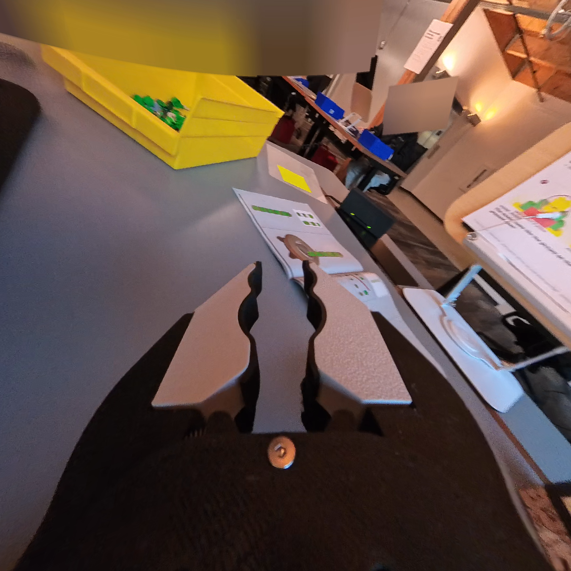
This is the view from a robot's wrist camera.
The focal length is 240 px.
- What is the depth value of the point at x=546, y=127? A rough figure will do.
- 4.97 m
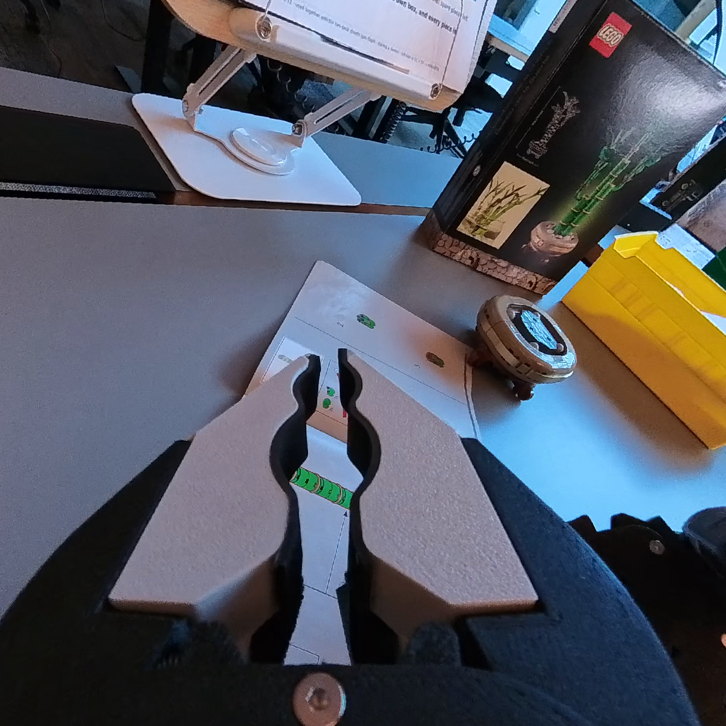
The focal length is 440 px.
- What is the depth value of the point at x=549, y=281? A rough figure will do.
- 0.61 m
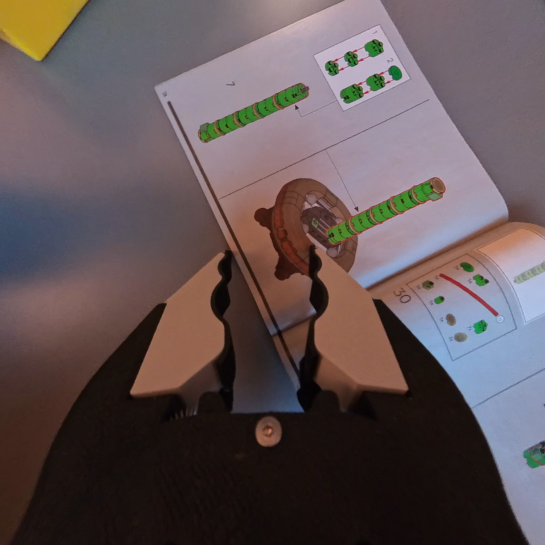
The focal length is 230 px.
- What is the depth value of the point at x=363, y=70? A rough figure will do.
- 0.16 m
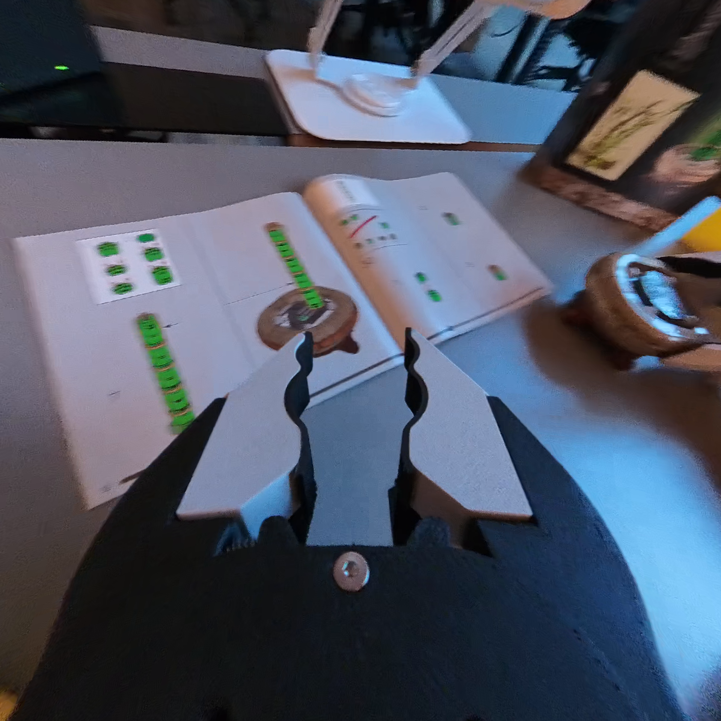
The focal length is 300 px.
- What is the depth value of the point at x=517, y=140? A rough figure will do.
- 0.43 m
